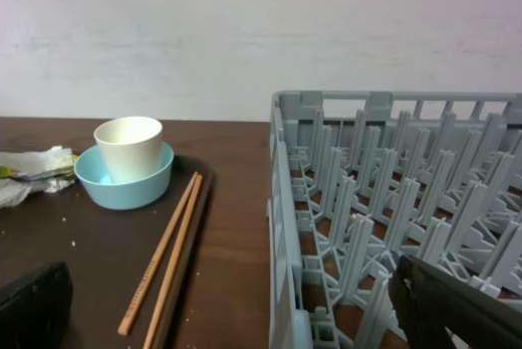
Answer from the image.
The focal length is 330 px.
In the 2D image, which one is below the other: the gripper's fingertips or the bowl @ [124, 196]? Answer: The gripper's fingertips
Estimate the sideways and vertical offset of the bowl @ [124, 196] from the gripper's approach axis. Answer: 11.6 centimetres left / 11.2 centimetres down
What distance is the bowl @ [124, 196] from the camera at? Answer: Approx. 36.7 centimetres
